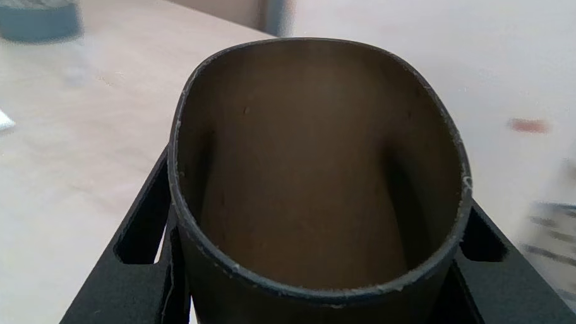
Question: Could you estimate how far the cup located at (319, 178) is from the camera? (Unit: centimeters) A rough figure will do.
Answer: I'd say 14 cm.

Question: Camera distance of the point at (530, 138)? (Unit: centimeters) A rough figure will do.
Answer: Roughly 21 cm from the viewpoint.

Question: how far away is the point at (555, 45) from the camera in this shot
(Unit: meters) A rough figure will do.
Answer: That's 0.19 m.

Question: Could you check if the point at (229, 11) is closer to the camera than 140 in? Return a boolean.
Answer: True

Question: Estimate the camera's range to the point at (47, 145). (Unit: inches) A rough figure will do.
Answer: It's roughly 15 in from the lens.

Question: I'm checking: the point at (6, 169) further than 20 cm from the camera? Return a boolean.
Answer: True

